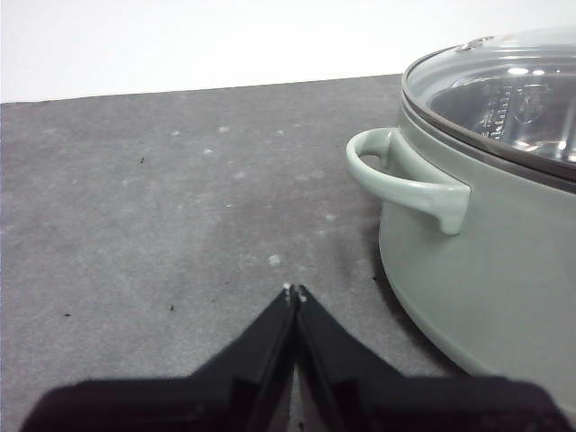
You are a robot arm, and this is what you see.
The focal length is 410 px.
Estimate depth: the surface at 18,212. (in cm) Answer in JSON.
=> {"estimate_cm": 40.7}
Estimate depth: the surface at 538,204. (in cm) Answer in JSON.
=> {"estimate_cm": 15.4}
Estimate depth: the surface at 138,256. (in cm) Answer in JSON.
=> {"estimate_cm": 34.1}
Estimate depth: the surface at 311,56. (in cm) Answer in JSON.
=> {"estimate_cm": 73.3}
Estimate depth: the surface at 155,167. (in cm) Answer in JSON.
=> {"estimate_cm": 47.9}
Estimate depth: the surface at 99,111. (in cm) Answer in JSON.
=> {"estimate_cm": 66.1}
